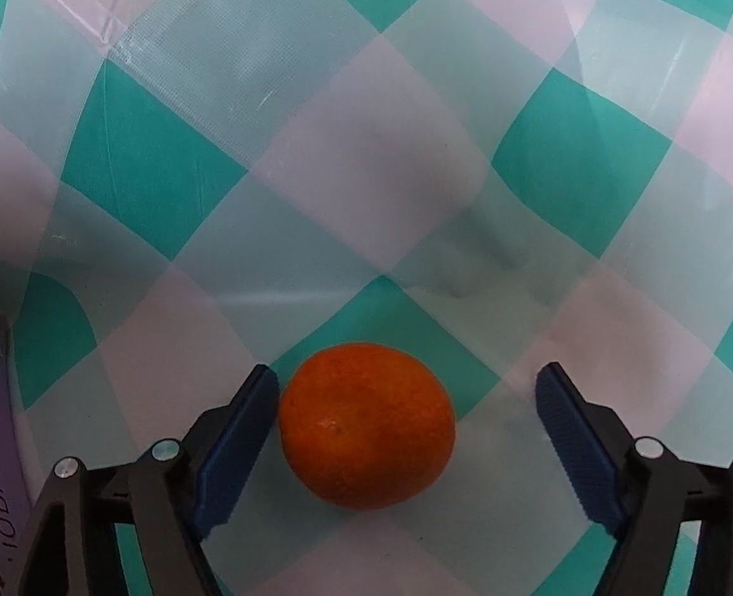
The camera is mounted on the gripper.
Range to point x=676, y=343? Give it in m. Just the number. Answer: 0.103
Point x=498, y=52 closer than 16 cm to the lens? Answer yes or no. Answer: yes
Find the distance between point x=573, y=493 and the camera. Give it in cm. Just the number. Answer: 9.9
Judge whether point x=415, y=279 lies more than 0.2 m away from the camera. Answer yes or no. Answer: no
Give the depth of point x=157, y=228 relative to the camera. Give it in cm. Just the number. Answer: 12.3
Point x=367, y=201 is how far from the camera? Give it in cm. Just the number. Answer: 11.9
